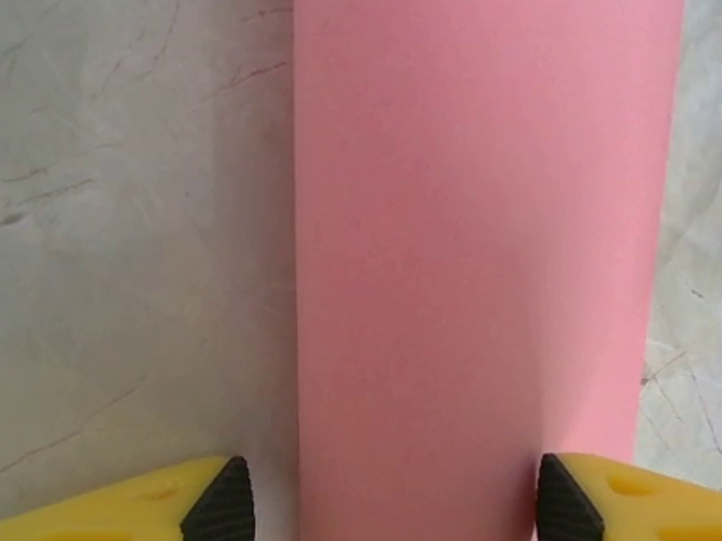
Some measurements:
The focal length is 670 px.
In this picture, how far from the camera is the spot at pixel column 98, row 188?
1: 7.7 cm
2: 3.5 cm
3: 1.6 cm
1

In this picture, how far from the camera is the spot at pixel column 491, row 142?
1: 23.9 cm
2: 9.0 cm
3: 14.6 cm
2

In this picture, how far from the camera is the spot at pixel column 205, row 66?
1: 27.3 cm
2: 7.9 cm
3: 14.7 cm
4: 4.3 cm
2

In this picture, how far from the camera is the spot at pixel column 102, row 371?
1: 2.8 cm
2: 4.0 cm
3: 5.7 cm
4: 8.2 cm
4

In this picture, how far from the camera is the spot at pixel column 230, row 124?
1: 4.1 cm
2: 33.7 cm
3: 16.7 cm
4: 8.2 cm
4

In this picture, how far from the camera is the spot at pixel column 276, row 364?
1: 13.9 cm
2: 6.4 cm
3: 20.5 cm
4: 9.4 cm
4

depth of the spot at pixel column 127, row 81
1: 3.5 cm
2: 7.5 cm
2

